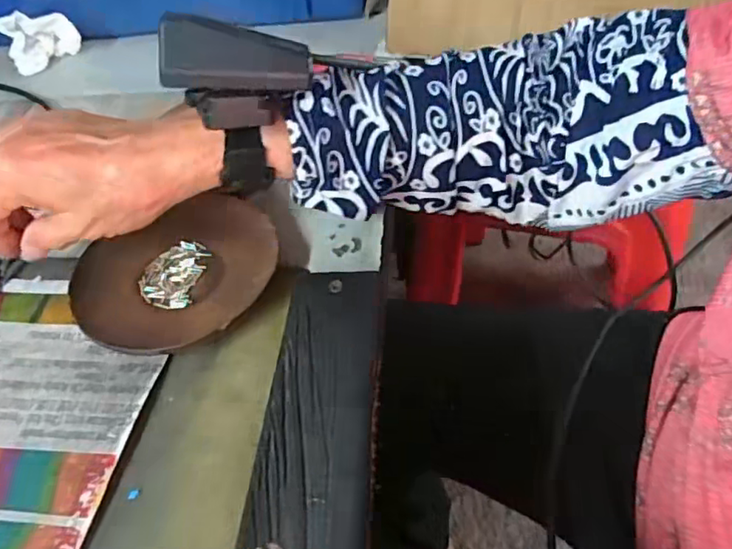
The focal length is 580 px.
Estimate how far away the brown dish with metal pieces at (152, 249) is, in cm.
33.8
